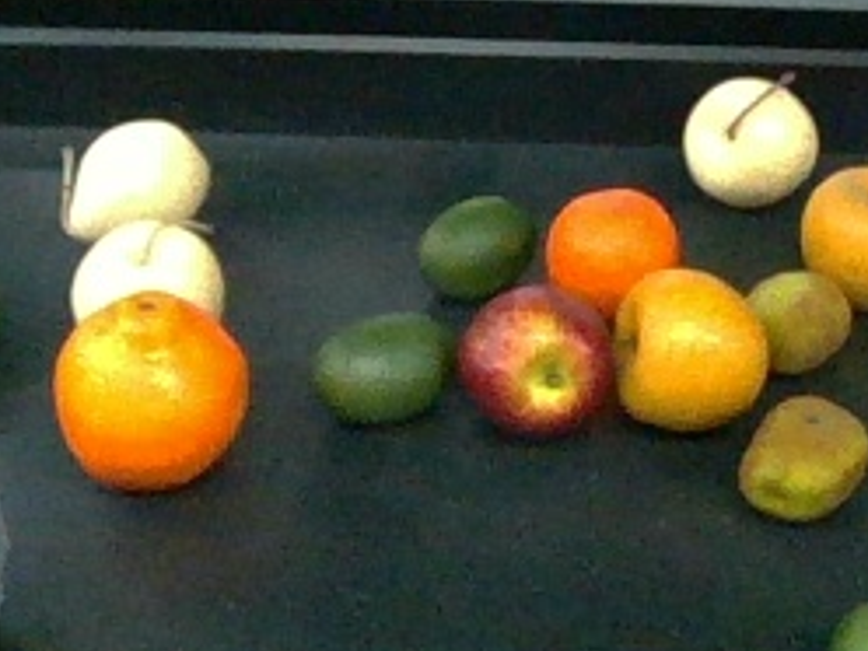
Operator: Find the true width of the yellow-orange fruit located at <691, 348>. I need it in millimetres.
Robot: 80mm
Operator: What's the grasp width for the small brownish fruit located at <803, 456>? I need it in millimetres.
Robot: 58mm
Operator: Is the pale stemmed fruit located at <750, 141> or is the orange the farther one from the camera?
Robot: the pale stemmed fruit
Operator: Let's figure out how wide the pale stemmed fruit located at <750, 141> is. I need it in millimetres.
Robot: 90mm
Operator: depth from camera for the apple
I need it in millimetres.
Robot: 724mm
